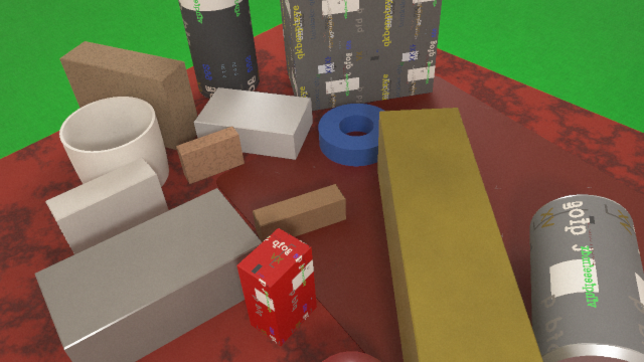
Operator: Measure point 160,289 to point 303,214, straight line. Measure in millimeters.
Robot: 123 mm.
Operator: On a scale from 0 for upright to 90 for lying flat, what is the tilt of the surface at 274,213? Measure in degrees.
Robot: 90°.
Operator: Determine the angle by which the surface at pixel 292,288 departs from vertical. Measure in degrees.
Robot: 0°.
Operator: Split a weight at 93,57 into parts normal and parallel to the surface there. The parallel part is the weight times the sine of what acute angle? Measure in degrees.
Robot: 0°.
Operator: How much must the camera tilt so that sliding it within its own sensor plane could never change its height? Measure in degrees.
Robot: 47°.
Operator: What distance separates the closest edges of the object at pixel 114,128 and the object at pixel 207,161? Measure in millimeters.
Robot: 13 mm.
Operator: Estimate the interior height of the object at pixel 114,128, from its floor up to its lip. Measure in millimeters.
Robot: 55 mm.
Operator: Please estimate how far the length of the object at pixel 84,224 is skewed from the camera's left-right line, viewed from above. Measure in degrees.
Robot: 37°.
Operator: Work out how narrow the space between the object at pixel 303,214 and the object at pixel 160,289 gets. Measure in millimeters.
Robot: 13 mm.
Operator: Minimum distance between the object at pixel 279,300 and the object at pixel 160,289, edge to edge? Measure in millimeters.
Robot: 12 mm.
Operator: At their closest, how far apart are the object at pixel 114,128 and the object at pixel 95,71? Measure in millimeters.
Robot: 9 mm.
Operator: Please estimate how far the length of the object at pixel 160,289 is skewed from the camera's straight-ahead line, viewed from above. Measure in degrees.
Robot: 58°.
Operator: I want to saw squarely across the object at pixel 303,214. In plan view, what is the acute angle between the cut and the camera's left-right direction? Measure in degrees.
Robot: 70°.
